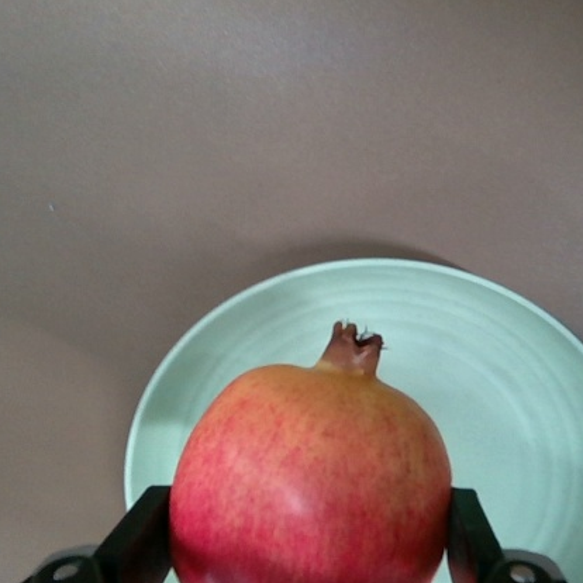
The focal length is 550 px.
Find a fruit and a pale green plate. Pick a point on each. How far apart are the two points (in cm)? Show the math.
Fruit: pixel (311, 493), depth ≈ 11.9 cm
Pale green plate: pixel (527, 411), depth ≈ 23.9 cm
Offset in the image plane ≈ 8.6 cm
Depth offset = 23.9 - 11.9 = 12.0 cm
Straight-line distance = sqrt(offset in the image plane^2 + depth offset^2) = sqrt(8.6^2 + 12.0^2) = 14.8 cm
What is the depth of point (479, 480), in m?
0.25
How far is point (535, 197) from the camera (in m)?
0.23
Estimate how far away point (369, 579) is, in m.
0.12
